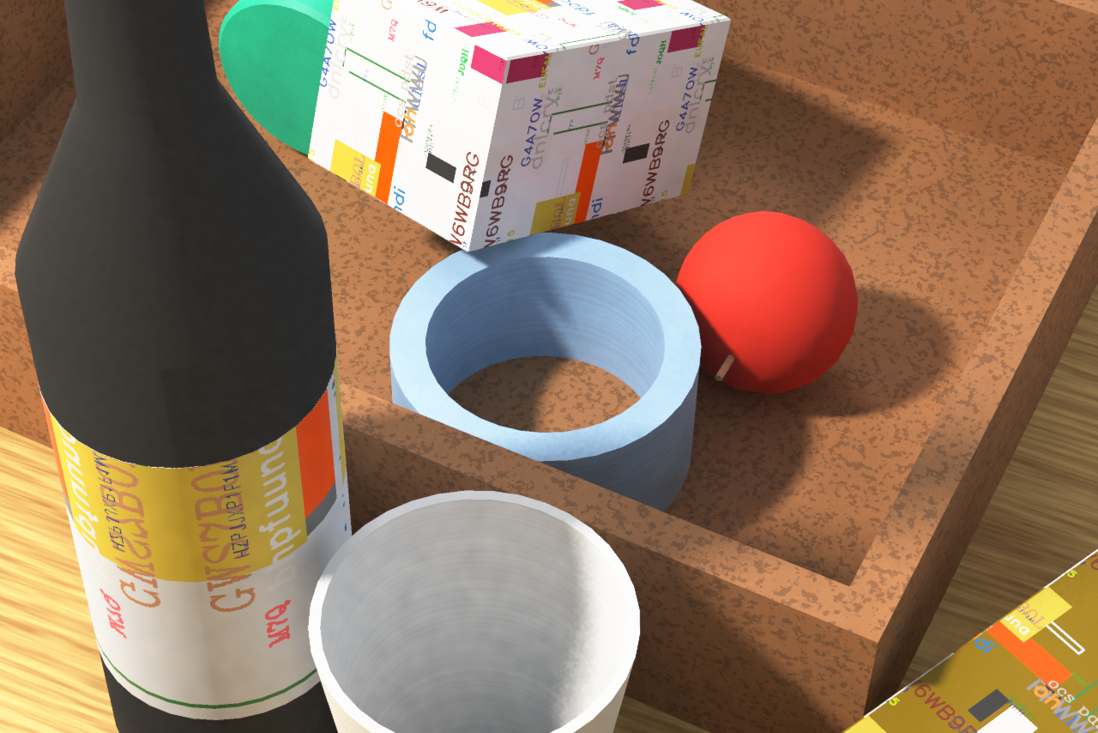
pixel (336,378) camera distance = 59.1 cm
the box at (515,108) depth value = 72.2 cm
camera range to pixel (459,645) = 65.5 cm
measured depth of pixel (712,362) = 75.6 cm
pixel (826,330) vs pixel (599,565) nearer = pixel (599,565)
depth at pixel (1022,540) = 74.1 cm
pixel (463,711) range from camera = 67.4 cm
